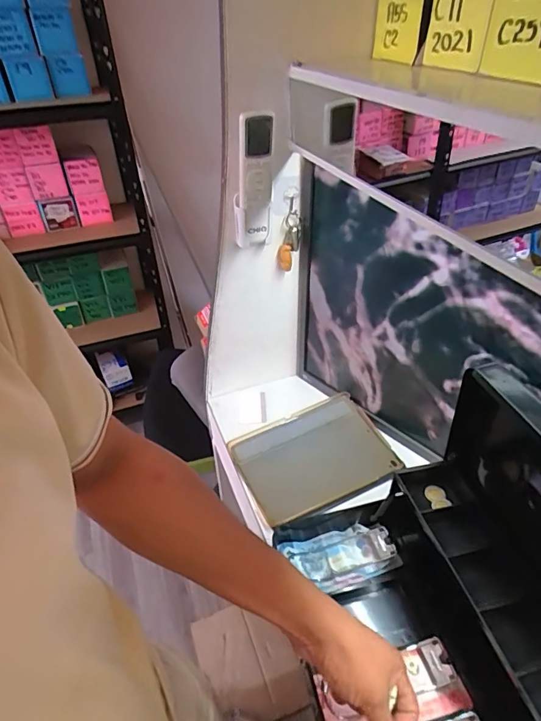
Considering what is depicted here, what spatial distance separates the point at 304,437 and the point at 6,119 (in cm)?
99.2

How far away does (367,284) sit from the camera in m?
0.732

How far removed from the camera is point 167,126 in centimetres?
129.4

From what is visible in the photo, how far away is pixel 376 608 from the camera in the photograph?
0.558m

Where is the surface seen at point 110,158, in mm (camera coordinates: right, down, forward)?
(-460, -583, 1296)

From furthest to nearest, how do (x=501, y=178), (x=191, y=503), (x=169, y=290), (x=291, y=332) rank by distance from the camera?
1. (x=501, y=178)
2. (x=169, y=290)
3. (x=291, y=332)
4. (x=191, y=503)

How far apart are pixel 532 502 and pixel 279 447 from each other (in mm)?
381

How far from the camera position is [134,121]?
4.549 feet

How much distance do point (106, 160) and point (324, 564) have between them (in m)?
1.231

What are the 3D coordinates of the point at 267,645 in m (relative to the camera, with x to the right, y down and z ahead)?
(-0.007, 0.732, 1.155)

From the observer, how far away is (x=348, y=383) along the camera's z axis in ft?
2.639

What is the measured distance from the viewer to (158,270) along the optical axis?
1.384 meters

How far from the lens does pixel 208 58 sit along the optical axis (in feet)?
3.282

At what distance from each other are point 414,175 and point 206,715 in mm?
1617

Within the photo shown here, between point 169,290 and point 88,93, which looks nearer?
point 88,93

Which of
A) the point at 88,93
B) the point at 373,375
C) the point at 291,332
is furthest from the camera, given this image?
the point at 88,93

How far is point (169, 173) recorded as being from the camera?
141.0cm

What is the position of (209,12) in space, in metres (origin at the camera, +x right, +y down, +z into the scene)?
(-0.122, -0.695, 0.899)

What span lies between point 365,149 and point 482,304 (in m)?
1.079

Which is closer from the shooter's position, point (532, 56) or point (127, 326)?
point (532, 56)

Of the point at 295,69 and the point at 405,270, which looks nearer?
the point at 295,69

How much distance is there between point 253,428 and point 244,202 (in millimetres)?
375

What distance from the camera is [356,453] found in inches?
29.23
